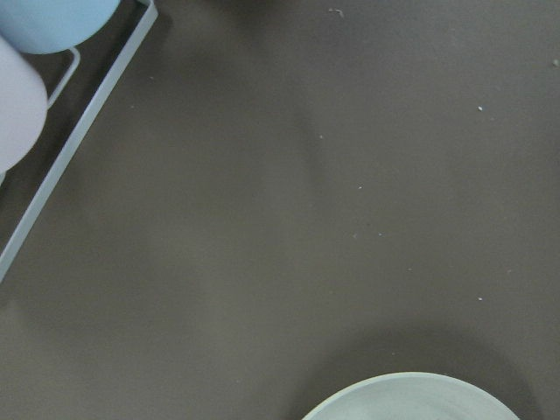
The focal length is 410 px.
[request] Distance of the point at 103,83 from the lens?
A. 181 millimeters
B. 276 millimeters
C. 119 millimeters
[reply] B
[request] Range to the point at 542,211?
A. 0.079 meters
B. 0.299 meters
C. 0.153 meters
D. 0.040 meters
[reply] B
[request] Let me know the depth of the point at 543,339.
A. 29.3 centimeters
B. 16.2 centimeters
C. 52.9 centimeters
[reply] A
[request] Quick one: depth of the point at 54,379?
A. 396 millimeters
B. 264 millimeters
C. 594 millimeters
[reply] B
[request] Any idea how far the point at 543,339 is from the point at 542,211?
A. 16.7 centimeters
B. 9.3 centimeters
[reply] B
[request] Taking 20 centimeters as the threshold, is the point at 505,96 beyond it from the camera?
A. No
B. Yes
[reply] B
